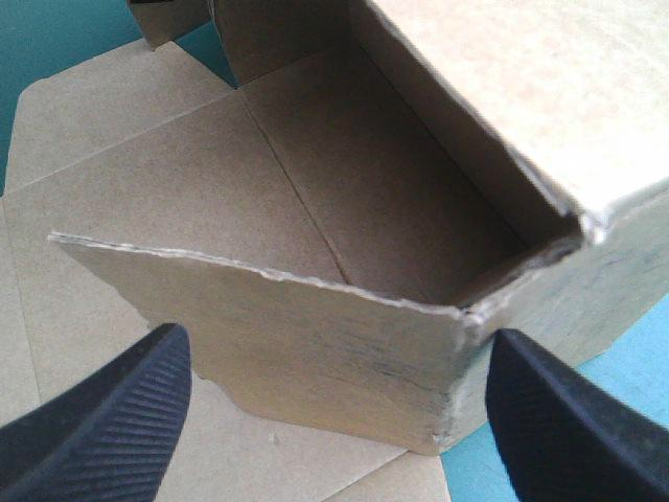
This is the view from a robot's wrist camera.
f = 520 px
Q1. Horizontally speaking, is the box located at (446, 209) right of the tool tip? (yes/no)
A1. Yes

Q2. How far must I push the gripper forward so the fingertips line up with the box located at (446, 209)?
A2. ~18.9 cm

